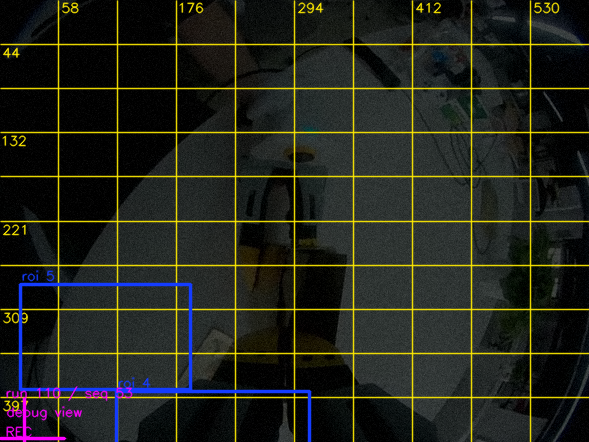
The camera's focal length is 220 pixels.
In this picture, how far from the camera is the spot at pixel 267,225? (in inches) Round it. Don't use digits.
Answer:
eleven inches
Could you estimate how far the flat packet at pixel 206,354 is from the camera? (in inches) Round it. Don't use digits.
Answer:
nine inches
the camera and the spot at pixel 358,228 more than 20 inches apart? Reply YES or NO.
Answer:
NO
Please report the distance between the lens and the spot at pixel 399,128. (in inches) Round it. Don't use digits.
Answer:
sixteen inches
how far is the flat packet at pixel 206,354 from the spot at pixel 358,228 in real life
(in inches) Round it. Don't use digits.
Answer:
twelve inches
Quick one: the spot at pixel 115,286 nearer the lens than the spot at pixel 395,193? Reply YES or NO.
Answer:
YES
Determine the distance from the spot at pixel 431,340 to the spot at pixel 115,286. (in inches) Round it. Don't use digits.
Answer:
twenty-six inches
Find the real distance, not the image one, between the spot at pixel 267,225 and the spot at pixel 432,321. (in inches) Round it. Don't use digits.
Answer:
eighteen inches
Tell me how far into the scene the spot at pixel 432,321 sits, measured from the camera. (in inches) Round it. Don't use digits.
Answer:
sixteen inches
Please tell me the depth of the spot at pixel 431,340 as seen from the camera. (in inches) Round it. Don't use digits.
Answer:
sixteen inches
